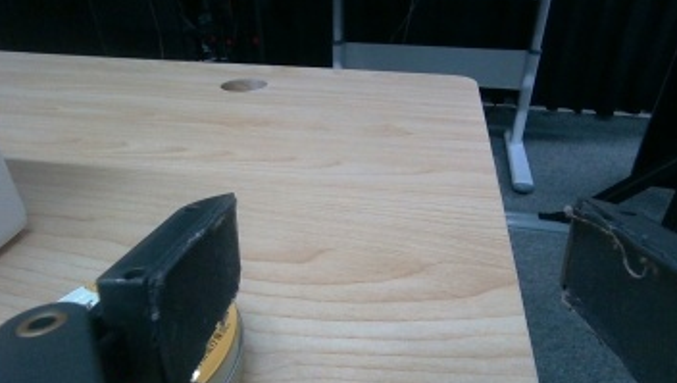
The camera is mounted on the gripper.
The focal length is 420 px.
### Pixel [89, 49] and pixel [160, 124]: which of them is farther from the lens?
pixel [89, 49]

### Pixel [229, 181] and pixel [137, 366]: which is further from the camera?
pixel [229, 181]

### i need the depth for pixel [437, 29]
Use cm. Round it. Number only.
177

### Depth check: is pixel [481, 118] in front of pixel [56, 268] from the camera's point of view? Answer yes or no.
No.

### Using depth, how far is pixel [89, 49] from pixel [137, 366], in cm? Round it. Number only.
196

